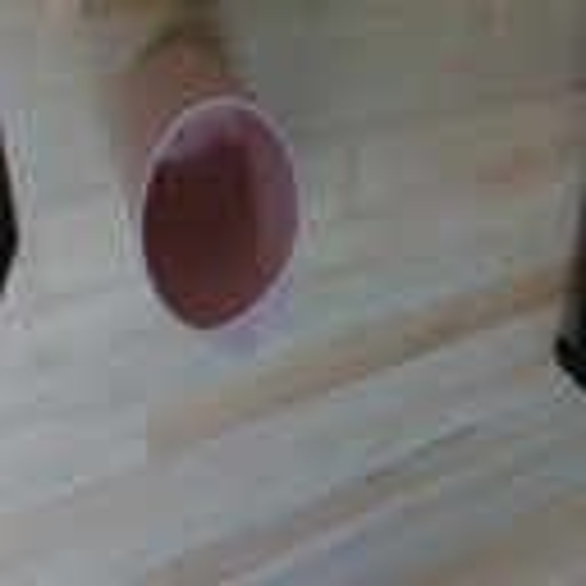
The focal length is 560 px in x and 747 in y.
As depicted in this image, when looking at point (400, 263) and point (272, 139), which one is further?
point (400, 263)

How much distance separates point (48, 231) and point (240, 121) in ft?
0.40

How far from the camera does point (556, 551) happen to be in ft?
2.05

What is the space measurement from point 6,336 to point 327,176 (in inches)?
8.43

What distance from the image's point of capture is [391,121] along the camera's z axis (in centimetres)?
39.2

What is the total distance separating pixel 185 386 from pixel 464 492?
292mm

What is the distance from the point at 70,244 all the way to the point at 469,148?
0.28m

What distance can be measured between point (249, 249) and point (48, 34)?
135mm

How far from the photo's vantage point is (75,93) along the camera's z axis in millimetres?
314

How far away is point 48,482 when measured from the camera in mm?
376

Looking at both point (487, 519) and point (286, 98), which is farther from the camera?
point (487, 519)

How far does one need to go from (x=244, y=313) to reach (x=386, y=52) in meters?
0.17

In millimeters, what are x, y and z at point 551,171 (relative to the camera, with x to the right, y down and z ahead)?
(207, -72, 458)

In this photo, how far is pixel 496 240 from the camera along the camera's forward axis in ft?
1.51

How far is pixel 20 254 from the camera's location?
0.33 metres

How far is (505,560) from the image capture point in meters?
0.59

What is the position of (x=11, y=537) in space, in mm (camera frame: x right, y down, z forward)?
(-187, 122, 378)

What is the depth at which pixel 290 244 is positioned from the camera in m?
0.29

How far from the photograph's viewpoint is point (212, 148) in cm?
35.2

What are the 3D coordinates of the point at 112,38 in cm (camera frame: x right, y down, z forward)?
(-10.0, -10.4, 31.3)
